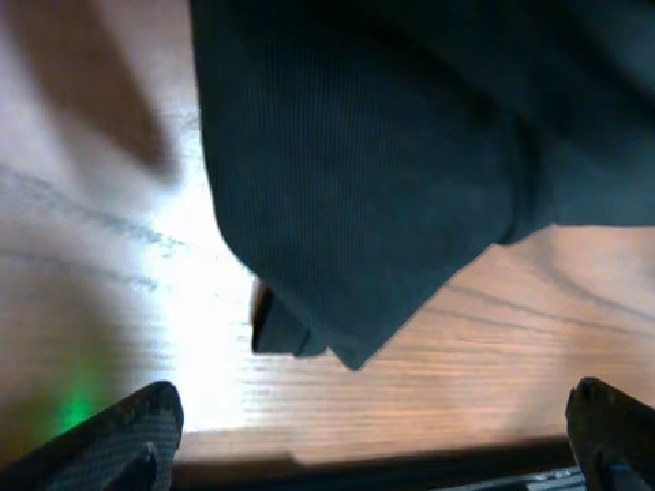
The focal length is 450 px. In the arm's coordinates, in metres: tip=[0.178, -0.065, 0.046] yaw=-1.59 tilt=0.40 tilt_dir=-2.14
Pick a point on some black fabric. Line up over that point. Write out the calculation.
Black fabric: pixel (429, 127)
Going straight down, the gripper lands at: (320, 270)
Offset right in the image ≈ 0.033 m
Offset up in the image ≈ 0.038 m
Image right, in the arm's axes = (cos(yaw), sin(yaw)) = (cos(-1.59), sin(-1.59)) = (-0.019, -1.000)
Image up, in the arm's axes = (-sin(yaw), cos(yaw)) = (1.000, -0.019)
Move = offset right × image right + offset up × image up = 0.033 × (-0.019, -1.000) + 0.038 × (1.000, -0.019) = (0.037, -0.034) m
Goal = tip + move = (0.178, -0.065) + (0.037, -0.034) = (0.215, -0.099) m
Length of the move = √(0.037² + (-0.034)²) = 0.050 m
Lined up before the move (within 0.02 m)? 0.050 ≥ 0.02, so no
